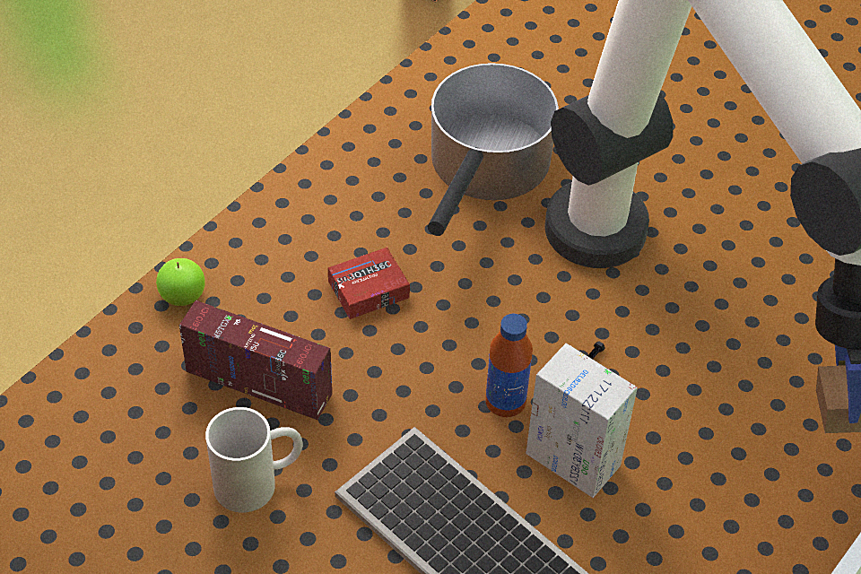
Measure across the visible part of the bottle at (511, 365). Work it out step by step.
Actual size ≈ 4.8 cm
Endpoints: (489, 363), (530, 367)
Apparent size = √((530 − 489)² + (367 − 363)²) = 41 px
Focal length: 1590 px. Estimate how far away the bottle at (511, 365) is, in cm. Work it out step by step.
Distance = focal length × actual size ÷ apparent size = 1590 × 4.8 ÷ 41 = 186.1 cm
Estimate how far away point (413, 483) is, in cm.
183.3
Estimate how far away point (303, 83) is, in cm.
336.6
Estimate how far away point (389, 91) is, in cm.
227.0
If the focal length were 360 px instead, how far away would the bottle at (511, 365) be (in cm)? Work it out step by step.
Distance = focal length × actual size ÷ apparent size = 360 × 4.8 ÷ 41 = 42.1 cm
